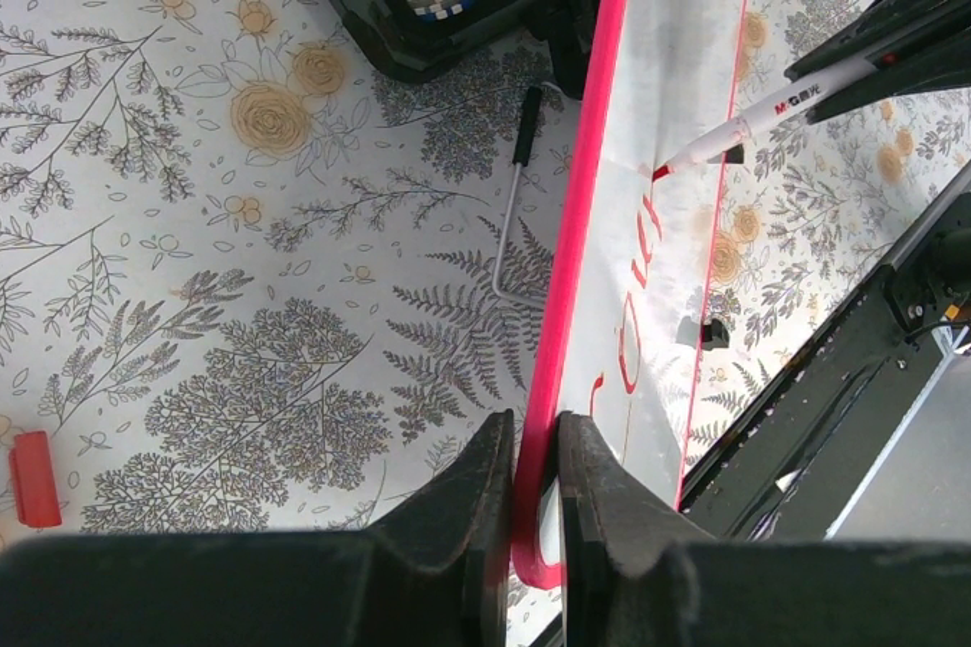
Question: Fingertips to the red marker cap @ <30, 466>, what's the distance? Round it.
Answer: 25 cm

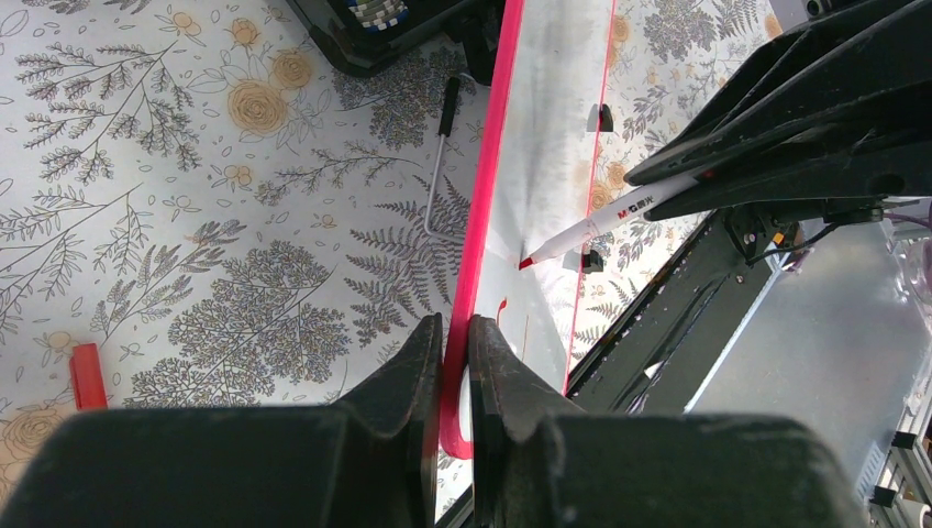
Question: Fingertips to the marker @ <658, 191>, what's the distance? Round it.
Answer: 10 cm

